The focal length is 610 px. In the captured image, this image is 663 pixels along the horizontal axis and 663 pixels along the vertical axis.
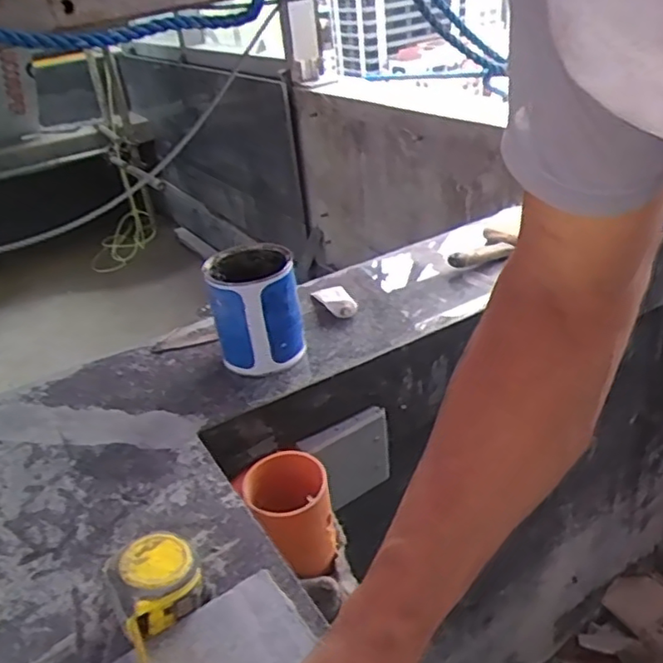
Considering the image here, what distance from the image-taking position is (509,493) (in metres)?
0.336

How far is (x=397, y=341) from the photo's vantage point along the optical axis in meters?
0.741

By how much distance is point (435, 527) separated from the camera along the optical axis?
32.5 centimetres

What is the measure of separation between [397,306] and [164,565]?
483 mm

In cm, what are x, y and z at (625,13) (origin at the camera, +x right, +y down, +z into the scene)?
(6.3, -6.9, 13.1)

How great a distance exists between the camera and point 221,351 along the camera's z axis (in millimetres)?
759

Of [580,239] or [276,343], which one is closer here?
[580,239]

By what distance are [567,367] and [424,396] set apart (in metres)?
0.443

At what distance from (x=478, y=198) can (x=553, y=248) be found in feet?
5.039

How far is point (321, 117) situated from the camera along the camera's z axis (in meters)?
2.491

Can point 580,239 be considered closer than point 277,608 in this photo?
Yes

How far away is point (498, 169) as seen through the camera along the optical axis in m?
1.750

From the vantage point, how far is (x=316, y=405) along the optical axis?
27.70 inches

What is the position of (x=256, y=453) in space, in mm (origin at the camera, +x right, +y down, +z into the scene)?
(-85, 137, 687)

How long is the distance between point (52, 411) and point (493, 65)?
128.9 cm

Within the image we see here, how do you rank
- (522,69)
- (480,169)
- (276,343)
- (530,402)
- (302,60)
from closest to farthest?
(522,69) < (530,402) < (276,343) < (480,169) < (302,60)

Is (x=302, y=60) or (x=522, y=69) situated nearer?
(x=522, y=69)

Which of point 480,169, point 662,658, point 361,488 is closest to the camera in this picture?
point 361,488

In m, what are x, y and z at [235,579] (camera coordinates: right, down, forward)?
(-0.075, 0.193, 0.473)

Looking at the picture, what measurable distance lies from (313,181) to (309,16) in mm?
665

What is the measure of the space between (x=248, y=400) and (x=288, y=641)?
305 mm

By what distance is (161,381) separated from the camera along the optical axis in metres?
0.726

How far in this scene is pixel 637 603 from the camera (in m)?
1.613
